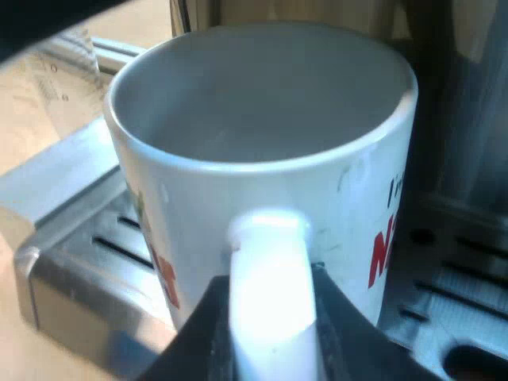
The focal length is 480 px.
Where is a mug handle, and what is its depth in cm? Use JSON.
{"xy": [270, 262], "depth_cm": 10.0}
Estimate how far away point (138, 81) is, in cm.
15.1
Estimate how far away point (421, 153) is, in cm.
21.3
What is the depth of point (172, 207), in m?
0.119
